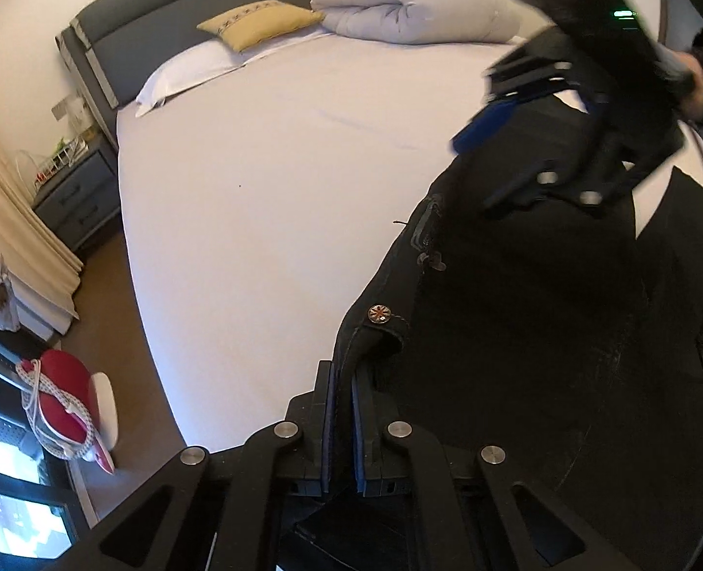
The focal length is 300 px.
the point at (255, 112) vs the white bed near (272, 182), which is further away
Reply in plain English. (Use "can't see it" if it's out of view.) It's the point at (255, 112).
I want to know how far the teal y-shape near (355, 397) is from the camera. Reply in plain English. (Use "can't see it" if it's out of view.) can't see it
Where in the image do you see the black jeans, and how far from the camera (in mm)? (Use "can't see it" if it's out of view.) (547, 330), 179 millimeters
